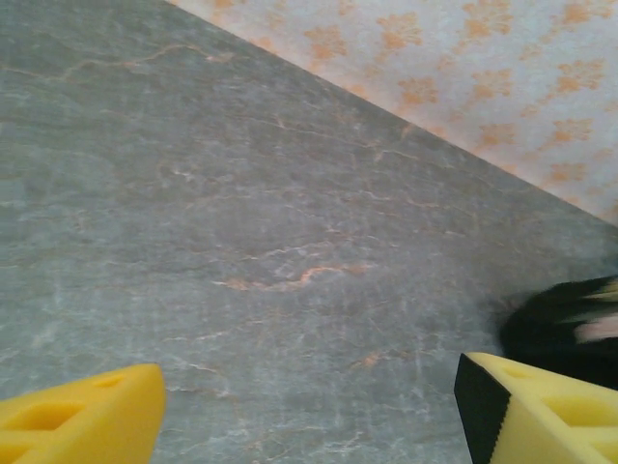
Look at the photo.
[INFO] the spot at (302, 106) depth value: 48.9 cm.
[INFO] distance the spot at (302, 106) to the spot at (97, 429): 46.6 cm.
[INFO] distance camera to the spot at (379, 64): 50.0 cm.
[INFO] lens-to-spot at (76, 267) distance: 33.4 cm.
